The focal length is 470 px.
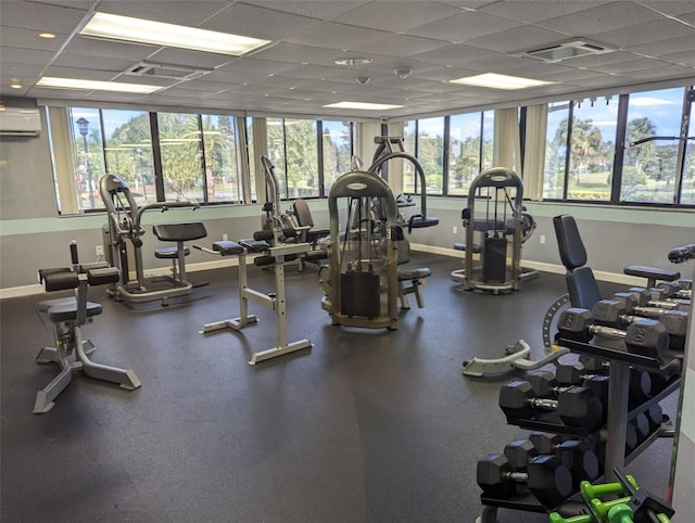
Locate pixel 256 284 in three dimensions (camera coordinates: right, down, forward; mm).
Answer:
(-1193, 307, 6246)

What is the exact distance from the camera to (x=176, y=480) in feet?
7.55

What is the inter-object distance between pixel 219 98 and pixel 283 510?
17.4 ft

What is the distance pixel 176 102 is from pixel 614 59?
5.17 m

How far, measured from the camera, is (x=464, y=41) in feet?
11.5

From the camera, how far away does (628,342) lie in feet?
4.72

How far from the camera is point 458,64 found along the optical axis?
4297 millimetres

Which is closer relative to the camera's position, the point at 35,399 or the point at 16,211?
the point at 35,399

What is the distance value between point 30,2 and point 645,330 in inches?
127

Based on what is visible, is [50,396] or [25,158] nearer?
[50,396]

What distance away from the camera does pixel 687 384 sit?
1101 millimetres

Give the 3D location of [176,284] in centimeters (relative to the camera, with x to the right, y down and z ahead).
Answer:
(-217, 30, 603)

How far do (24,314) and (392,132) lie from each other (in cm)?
650

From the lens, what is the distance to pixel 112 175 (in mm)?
5562

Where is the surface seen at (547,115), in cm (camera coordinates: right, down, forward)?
(279, -203, 661)

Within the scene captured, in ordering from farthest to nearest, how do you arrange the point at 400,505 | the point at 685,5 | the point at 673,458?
1. the point at 685,5
2. the point at 400,505
3. the point at 673,458

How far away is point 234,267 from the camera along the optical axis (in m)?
7.47

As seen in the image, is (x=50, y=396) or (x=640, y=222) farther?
(x=640, y=222)

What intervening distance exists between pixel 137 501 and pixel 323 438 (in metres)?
0.95

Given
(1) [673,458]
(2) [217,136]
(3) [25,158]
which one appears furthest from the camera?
(2) [217,136]

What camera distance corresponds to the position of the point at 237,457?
2.48m

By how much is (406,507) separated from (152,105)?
245 inches

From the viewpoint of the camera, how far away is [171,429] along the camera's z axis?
278 centimetres
